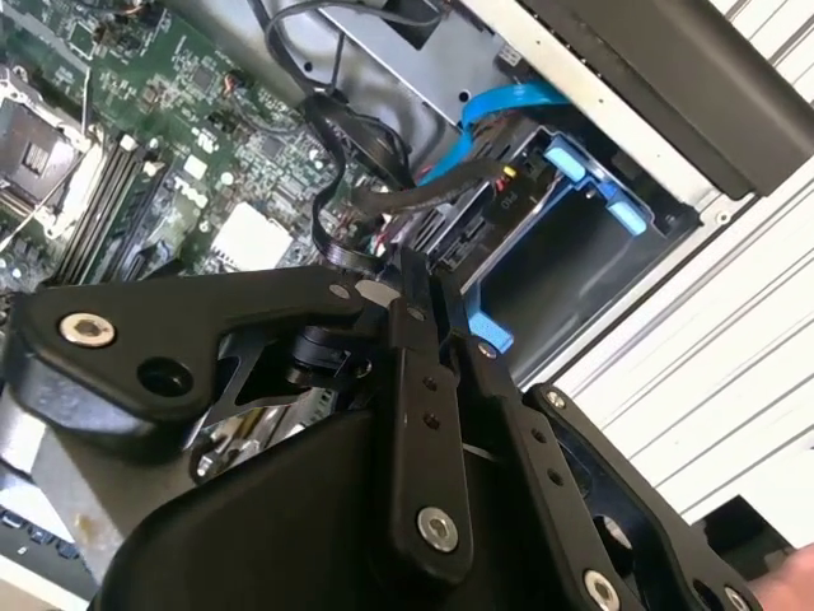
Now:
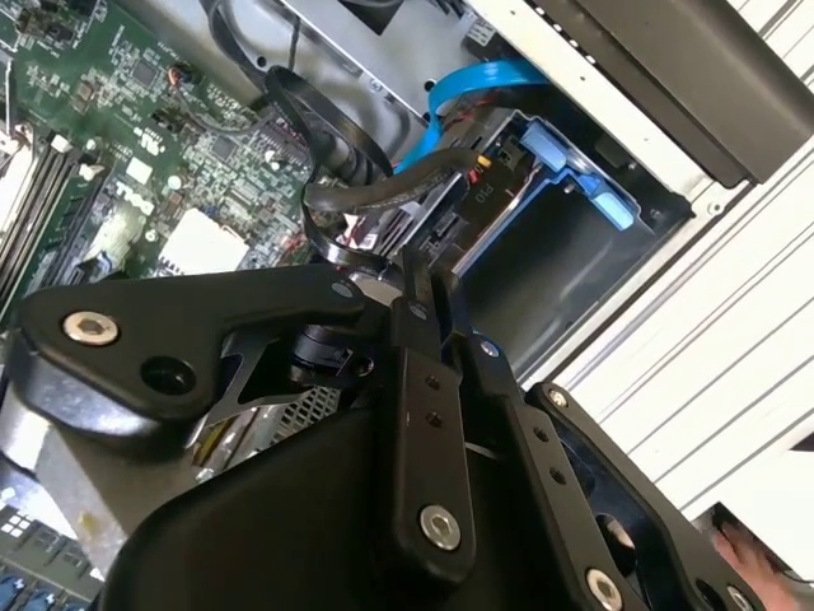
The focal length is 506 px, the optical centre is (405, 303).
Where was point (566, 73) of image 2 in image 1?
[586, 96]
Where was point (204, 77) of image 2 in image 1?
[256, 82]
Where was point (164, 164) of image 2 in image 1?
[218, 162]
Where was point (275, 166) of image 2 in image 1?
[318, 164]
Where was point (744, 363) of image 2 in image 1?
[767, 362]
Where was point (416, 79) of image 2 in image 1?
[451, 90]
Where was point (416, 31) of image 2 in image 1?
[453, 47]
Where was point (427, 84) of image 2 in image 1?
[462, 95]
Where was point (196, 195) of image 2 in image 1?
[246, 190]
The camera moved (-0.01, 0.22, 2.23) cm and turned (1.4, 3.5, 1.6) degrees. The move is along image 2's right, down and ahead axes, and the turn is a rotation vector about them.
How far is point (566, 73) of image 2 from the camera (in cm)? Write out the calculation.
Match in image 1: (586, 96)
Lens distortion: small
Corrected for the turn = (586, 96) rotated by (-1.4, -3.5, -1.6) degrees = (545, 110)
Parallax in y = 110 - 73 = 37 px
Pixels from centre = 110 - 303 = -193 px
Depth = (focal length × move down - pixels from centre × move ahead) / parallax = (506 × 0.22 - (-193) × 2.23) / 37 = (111.32 - (-430.39)) / 37 = 541.71 / 37 = 14.6 cm
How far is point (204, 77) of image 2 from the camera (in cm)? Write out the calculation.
Match in image 1: (256, 82)
Lens distortion: small
Corrected for the turn = (256, 82) rotated by (-1.4, -3.5, -1.6) degrees = (217, 97)
Parallax in y = 97 - 77 = 20 px
Pixels from centre = 97 - 303 = -206 px
Depth = (focal length × move down - pixels from centre × move ahead) / parallax = (506 × 0.22 - (-206) × 2.23) / 20 = (111.32 - (-459.38)) / 20 = 570.7 / 20 = 28.5 cm
